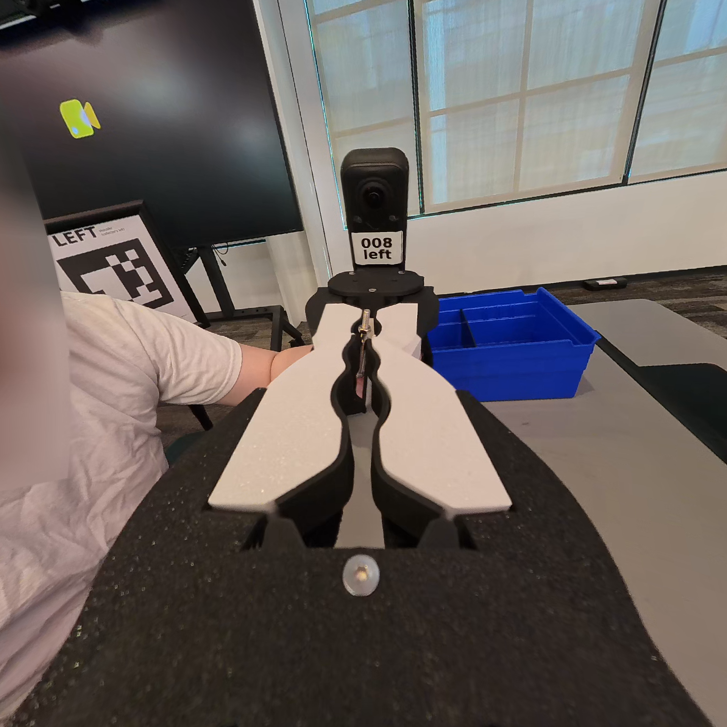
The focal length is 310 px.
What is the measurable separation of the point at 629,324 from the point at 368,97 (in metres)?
2.67

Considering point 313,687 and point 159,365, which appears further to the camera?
point 159,365

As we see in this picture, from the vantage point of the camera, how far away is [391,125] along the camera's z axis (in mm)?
2410

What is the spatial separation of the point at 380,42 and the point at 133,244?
2.60 m

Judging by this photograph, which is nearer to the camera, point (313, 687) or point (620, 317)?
point (313, 687)

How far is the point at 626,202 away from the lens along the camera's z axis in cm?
239.9

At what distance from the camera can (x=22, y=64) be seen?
131.6 centimetres

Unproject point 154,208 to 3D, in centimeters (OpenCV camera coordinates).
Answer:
(-106.8, -79.1, 156.0)

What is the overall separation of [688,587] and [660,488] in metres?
0.10

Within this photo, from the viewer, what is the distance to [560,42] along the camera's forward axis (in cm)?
207.8

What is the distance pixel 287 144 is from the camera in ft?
6.95

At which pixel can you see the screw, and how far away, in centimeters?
[367,320], 19.6 centimeters

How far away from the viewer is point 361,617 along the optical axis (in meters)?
0.04

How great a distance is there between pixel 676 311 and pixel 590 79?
1728mm

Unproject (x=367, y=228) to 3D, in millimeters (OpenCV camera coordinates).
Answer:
(3, -101, 227)

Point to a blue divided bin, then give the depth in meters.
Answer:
[511, 346], 0.400 meters

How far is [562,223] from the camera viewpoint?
2.53 meters

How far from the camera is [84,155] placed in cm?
146.3

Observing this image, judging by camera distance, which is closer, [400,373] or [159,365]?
[400,373]
